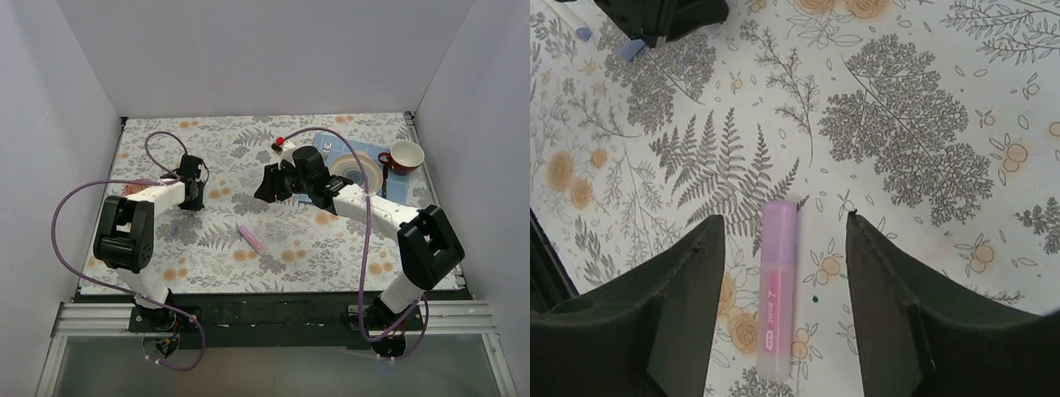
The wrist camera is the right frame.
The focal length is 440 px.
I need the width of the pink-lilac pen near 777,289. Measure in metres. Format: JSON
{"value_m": 0.023}
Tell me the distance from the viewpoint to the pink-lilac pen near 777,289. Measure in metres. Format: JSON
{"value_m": 0.290}
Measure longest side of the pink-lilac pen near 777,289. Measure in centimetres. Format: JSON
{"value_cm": 11.9}
